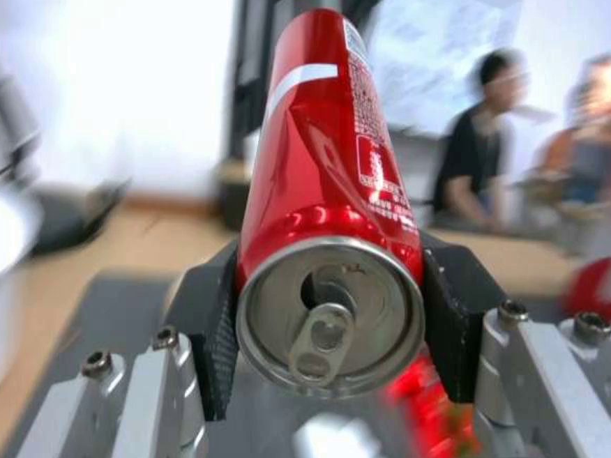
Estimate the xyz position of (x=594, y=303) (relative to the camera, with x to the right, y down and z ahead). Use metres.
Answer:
(0.434, 0.084, 0.520)

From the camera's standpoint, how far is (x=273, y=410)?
1.043 ft

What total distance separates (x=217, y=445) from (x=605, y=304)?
559 millimetres

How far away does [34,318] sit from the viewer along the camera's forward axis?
1.186 ft

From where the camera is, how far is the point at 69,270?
448 millimetres

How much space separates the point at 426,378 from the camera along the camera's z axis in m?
0.374

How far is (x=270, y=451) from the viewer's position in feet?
0.931

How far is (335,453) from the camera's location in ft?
0.962

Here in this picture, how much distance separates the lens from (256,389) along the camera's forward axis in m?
0.333

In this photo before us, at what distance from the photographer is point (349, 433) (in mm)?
314

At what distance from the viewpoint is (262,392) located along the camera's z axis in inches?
13.04

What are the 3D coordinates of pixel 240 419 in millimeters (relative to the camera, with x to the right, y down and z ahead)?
(-59, 129, 303)

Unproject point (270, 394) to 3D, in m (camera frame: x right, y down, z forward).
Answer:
(-0.035, 0.122, 0.330)
